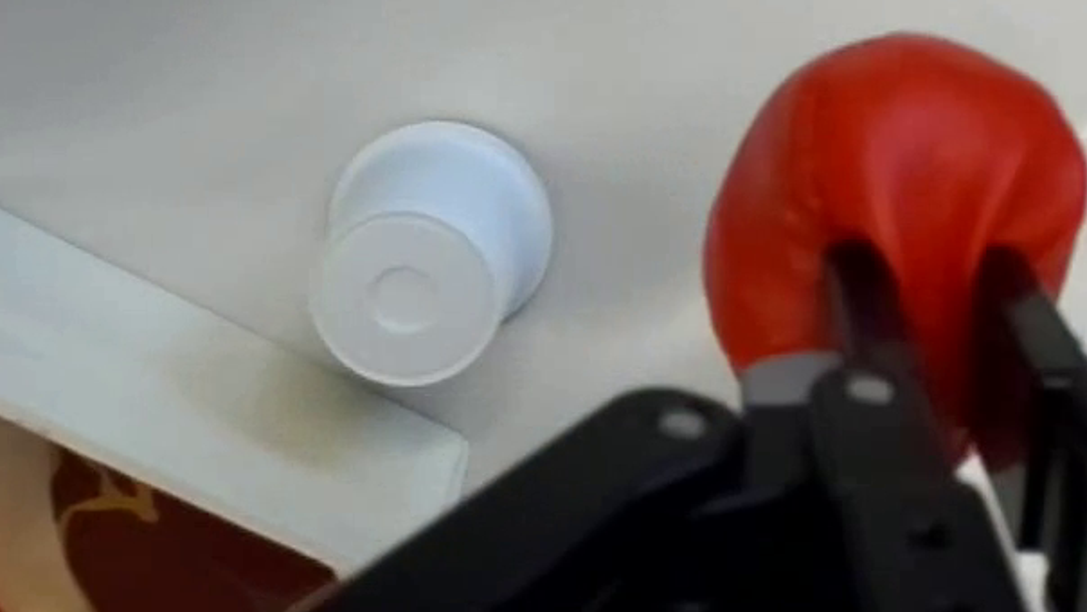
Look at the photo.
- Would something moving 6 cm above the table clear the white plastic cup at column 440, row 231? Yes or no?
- Yes.
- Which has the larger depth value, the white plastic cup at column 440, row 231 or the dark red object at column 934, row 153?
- The white plastic cup.
